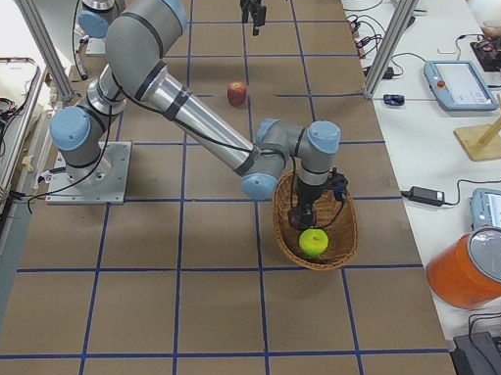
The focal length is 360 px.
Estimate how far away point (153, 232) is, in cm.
112.5
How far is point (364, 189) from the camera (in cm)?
119.7
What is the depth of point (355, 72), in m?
1.485
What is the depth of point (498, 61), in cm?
157.1
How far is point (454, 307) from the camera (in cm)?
107.2
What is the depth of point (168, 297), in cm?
102.5
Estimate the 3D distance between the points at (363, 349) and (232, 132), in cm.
65.5
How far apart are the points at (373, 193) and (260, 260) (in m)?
0.452
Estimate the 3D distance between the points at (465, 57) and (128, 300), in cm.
178.7
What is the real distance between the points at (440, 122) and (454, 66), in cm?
35.0
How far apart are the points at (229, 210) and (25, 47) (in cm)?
94.6
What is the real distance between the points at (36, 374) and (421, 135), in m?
1.530
